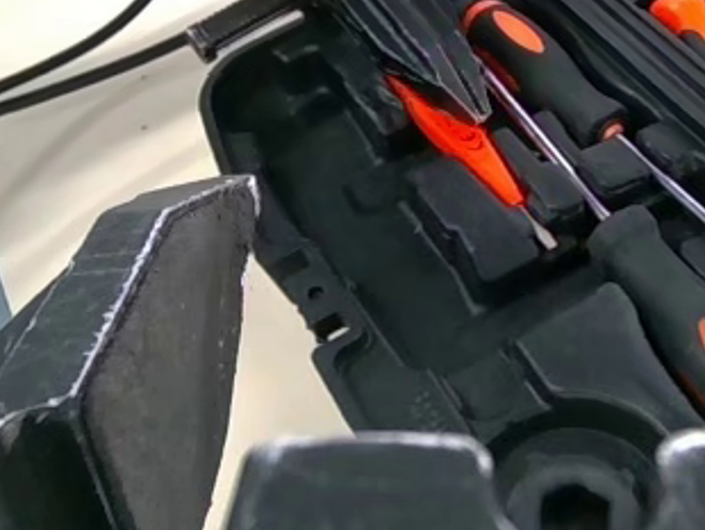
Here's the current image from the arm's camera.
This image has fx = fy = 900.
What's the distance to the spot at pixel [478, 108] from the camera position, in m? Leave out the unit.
0.288
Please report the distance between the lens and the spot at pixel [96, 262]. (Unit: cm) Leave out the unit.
7.3
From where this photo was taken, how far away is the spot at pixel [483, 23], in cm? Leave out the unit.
32.2
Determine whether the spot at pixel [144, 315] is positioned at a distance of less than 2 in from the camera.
Nope
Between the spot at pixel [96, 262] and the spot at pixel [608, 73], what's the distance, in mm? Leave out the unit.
258
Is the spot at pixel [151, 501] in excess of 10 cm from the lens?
Nope
